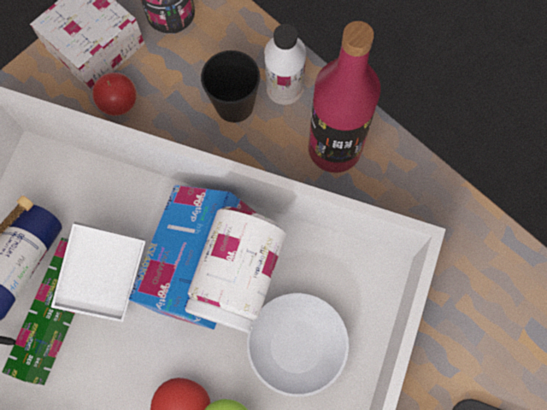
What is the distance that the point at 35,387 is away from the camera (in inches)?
33.94

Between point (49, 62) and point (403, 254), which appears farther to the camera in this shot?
point (49, 62)

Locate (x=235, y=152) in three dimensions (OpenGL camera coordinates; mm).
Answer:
(-54, 74, -956)

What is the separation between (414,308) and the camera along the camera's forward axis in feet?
2.525

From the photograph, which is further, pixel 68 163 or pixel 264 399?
pixel 68 163

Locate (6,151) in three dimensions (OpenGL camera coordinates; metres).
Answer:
(-0.370, 0.074, -0.935)

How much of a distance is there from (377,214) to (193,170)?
24.3 centimetres

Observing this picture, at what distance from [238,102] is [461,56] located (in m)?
1.170

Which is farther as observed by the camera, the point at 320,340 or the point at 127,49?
the point at 127,49

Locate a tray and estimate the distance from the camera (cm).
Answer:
[98, 272], 84.5 cm

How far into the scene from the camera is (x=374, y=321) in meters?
0.882

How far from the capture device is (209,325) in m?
0.824

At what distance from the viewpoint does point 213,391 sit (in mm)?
858

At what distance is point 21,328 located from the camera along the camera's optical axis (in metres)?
0.844

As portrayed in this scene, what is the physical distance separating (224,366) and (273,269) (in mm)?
175

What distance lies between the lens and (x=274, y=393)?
85.7 cm

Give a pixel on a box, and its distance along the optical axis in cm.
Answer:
(41,329), 83.5 cm

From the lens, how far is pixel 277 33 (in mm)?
845

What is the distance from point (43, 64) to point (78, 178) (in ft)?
0.633
